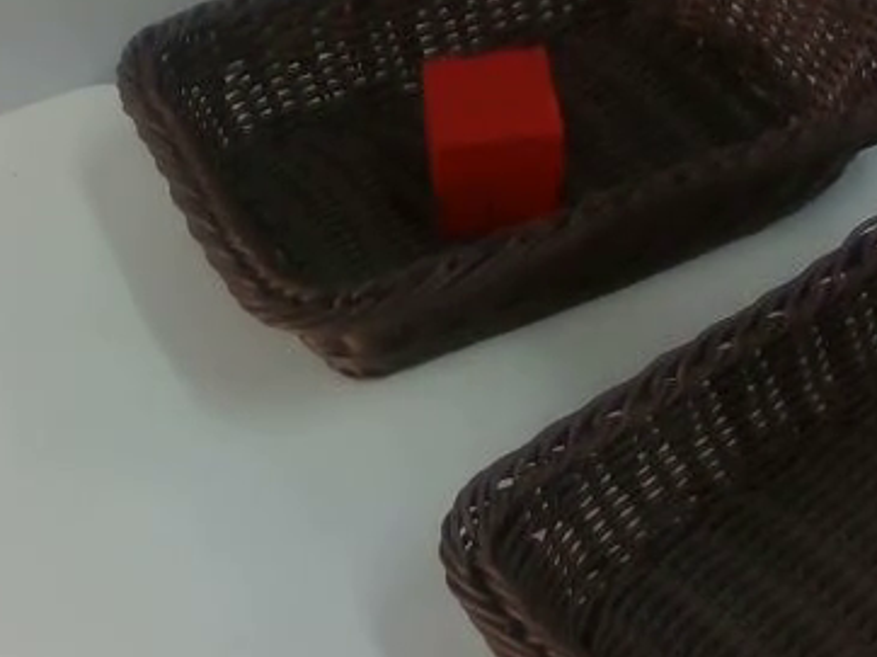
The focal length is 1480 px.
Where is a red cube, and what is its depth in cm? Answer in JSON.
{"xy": [488, 105], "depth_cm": 56.7}
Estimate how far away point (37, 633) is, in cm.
51.5
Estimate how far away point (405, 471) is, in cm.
54.6
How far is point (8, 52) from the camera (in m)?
0.676
